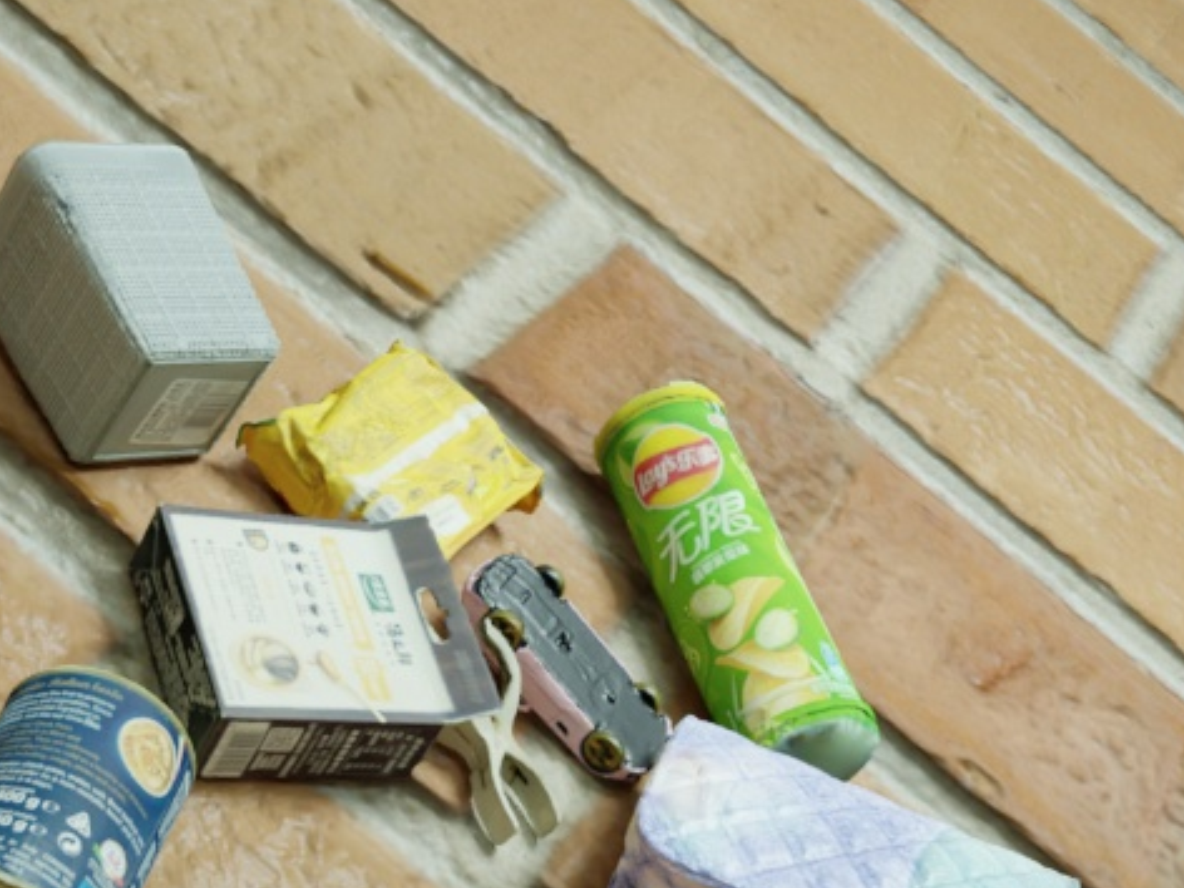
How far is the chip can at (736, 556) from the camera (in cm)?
112.1
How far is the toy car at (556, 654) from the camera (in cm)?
104.8
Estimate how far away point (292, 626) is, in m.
0.931
